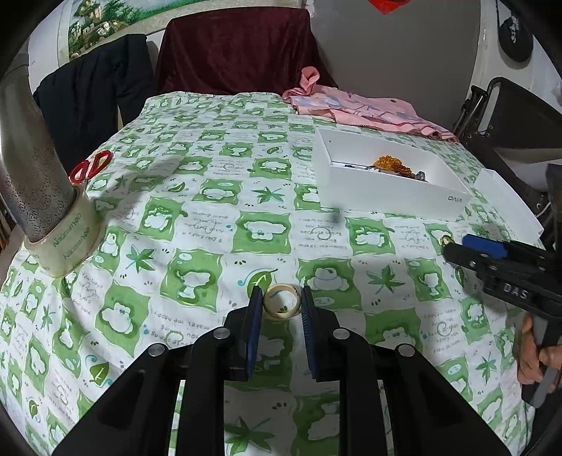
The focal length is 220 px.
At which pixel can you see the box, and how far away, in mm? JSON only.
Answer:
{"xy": [386, 196], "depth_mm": 190}

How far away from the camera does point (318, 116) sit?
0.381 metres

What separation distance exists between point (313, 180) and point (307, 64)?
18.57 inches

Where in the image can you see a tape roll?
(67,242)

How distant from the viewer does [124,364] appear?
0.090 meters

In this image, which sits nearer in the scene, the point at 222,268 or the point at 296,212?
the point at 222,268

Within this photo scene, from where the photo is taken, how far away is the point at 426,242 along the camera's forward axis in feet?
0.596

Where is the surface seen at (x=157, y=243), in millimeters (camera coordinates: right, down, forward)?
(-101, 4, 154)

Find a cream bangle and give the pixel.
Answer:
(282, 302)

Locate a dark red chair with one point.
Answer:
(235,49)

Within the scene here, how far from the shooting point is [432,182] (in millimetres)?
254

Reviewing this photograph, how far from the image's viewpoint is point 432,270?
15.9cm

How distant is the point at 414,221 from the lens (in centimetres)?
20.1

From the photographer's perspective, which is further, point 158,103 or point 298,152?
point 158,103

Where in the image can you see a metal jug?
(32,175)

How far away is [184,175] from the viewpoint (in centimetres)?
22.0

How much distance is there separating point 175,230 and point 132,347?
0.099 m

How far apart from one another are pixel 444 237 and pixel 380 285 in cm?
11.8

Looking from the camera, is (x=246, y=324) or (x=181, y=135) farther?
(x=181, y=135)

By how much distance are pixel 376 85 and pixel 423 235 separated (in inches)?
30.28

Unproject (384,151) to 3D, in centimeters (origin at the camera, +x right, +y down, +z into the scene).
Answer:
(13.4, -11.5, 24.4)

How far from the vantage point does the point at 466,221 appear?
211 mm
